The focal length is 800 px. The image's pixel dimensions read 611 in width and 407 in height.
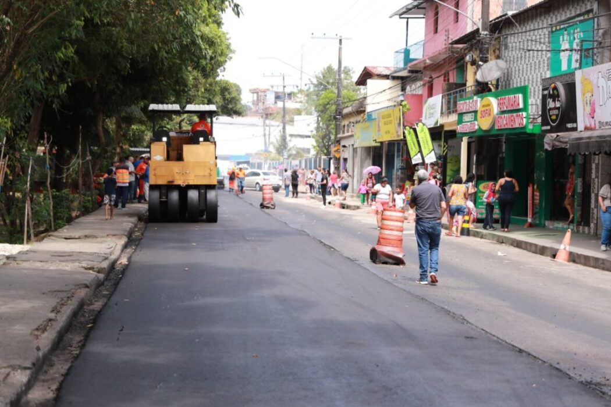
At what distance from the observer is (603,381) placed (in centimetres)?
655

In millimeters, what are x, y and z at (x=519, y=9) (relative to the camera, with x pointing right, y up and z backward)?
(9205, 8378, -34312)

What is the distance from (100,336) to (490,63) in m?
19.8

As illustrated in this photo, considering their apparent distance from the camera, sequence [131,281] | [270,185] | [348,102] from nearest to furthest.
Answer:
1. [131,281]
2. [270,185]
3. [348,102]

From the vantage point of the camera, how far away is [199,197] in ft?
76.7

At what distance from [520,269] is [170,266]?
21.9 feet

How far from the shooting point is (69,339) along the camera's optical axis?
314 inches

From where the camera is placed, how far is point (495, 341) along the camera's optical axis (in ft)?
26.4

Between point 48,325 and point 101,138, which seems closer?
point 48,325

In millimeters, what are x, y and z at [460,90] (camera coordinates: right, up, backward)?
(6511, 4752, -33469)

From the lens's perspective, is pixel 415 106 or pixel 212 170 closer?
pixel 212 170

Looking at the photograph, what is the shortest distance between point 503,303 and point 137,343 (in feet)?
17.5

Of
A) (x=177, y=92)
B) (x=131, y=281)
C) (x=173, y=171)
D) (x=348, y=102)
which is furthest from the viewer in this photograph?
(x=348, y=102)

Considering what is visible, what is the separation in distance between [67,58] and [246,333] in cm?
1248

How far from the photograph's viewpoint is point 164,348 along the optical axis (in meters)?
7.41

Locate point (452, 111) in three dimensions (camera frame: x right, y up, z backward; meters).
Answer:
(6.20, 3.89, -33.66)

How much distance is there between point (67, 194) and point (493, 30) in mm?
16347

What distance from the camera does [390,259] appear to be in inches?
581

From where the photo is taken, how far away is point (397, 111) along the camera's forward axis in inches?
1513

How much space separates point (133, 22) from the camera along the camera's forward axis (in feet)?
47.3

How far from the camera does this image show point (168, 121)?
1586 inches

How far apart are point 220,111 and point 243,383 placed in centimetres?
5021

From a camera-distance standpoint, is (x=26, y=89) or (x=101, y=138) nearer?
(x=26, y=89)
